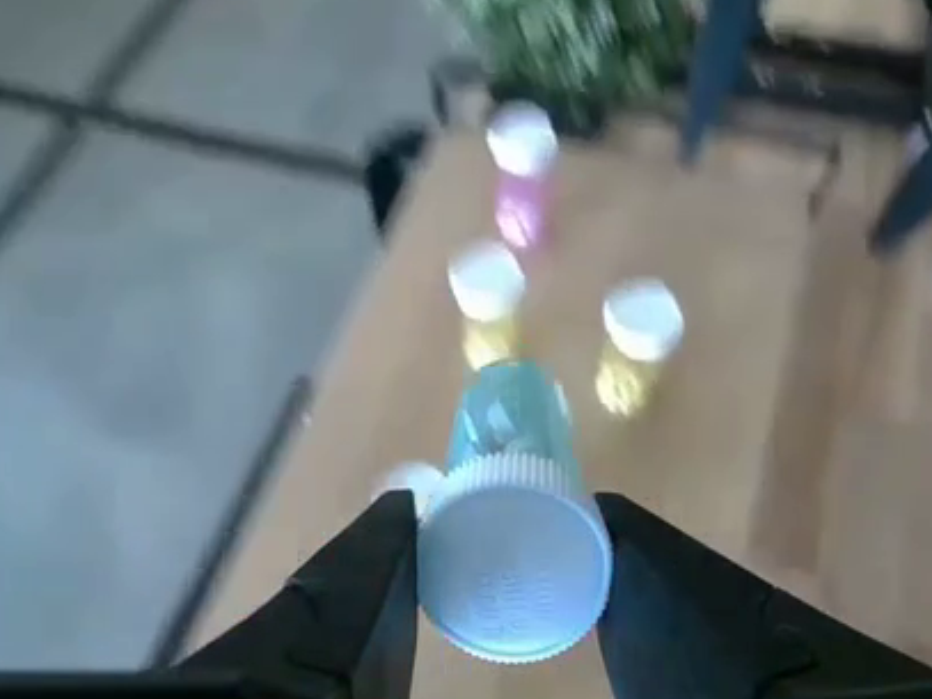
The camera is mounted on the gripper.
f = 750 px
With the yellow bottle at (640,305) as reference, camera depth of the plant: farther.
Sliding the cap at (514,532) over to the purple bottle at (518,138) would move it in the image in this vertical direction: up.
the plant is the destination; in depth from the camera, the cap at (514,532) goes farther
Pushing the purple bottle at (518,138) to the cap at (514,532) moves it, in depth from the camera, closer
